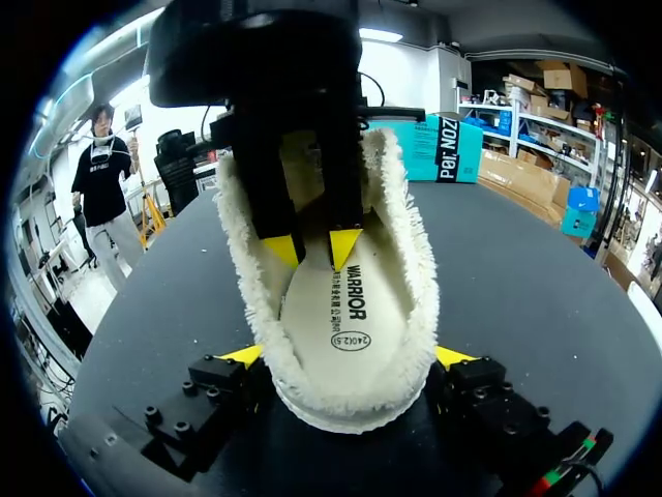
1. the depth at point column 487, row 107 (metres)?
1.877 m
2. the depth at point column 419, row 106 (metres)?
2.689 m
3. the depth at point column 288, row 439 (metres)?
0.074 m
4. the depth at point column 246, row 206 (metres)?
0.110 m
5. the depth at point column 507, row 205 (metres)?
0.337 m
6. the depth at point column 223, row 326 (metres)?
0.129 m
